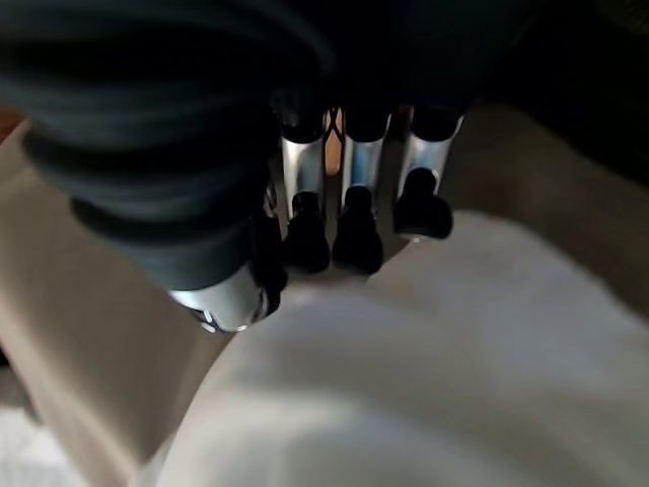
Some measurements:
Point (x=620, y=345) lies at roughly 0.144 meters from the camera.
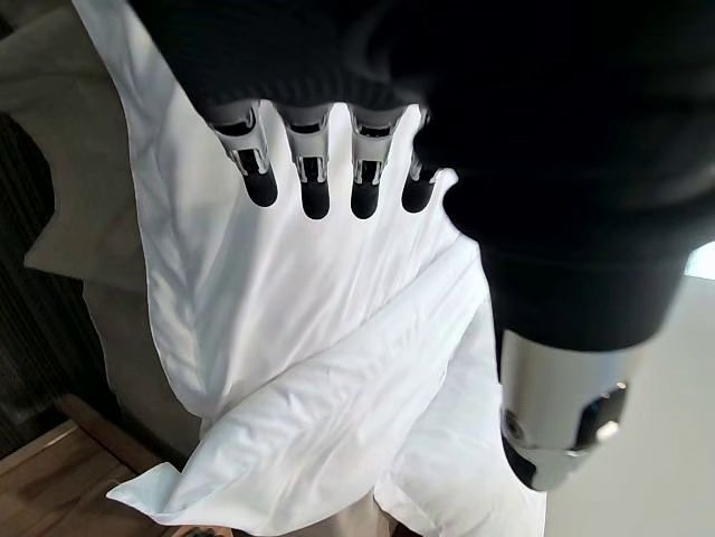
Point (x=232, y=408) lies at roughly 0.393 meters from the camera.
